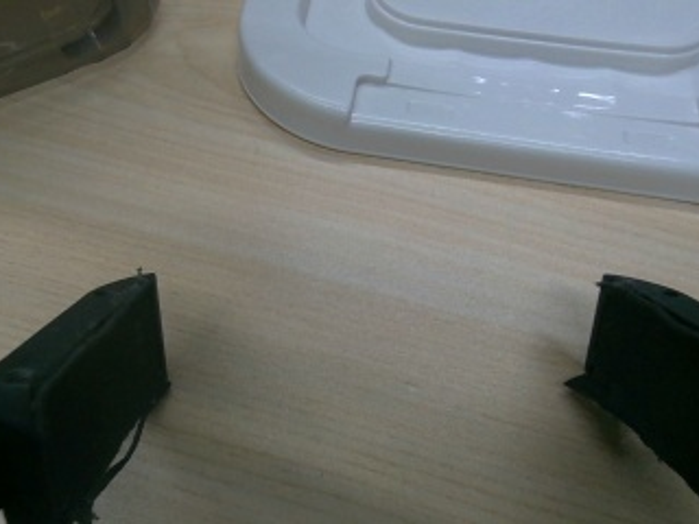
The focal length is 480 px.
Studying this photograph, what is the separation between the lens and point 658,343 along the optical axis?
0.073m

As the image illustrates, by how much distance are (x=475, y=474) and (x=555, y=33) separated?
116mm

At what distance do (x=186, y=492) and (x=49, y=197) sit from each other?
81mm

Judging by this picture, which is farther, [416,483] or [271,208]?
[271,208]

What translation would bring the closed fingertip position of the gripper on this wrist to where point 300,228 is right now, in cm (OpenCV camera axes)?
(-1.6, -1.5, 0.3)

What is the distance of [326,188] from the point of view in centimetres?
12.1

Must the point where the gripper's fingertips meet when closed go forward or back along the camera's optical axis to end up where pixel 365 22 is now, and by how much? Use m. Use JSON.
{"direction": "forward", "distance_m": 0.026}

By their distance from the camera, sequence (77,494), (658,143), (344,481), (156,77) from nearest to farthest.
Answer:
(77,494) → (344,481) → (658,143) → (156,77)

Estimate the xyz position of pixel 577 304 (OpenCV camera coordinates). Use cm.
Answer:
(5.1, 1.0, 10.8)

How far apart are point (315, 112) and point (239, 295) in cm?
5.0

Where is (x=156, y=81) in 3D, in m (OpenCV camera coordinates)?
(-0.057, -0.053, 0.137)

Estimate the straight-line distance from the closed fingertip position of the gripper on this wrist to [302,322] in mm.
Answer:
18

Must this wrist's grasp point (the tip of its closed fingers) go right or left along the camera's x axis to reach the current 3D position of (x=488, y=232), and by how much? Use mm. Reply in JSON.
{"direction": "right", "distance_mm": 29}

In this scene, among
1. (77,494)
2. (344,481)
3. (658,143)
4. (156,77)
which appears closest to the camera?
(77,494)

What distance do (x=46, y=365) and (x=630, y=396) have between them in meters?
0.085

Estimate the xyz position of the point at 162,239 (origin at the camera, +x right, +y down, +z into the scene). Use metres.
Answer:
(-0.045, -0.006, 0.113)

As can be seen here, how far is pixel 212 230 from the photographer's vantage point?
11.4 centimetres

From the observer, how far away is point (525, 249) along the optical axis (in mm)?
114

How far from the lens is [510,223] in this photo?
117 mm

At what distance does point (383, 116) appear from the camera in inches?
4.65

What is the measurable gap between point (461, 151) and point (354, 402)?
0.066 meters

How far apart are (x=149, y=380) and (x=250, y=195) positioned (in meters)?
0.057

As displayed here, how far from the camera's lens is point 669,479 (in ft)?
0.299

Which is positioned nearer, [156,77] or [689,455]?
[689,455]

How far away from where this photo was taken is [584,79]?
132mm

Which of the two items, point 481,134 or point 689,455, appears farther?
point 481,134

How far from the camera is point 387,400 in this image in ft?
0.318
